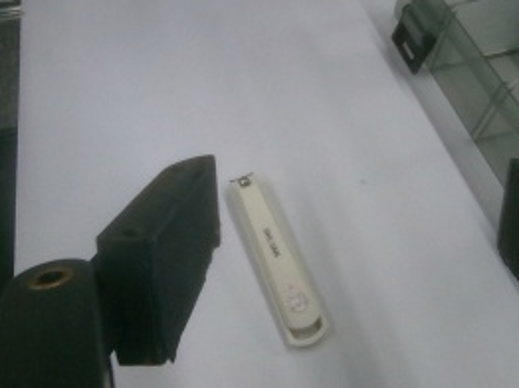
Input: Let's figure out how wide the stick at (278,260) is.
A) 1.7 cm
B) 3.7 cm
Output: A)
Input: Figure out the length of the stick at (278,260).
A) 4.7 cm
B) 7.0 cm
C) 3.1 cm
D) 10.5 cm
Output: B)
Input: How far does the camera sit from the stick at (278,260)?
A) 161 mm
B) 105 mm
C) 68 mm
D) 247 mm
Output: A)
